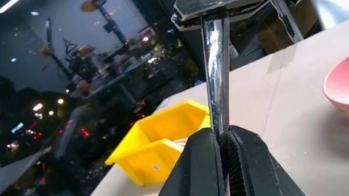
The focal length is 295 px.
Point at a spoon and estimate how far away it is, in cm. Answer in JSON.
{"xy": [216, 80], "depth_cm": 9.8}
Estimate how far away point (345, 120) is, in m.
0.33
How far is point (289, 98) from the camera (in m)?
0.45
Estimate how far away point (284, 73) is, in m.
0.53
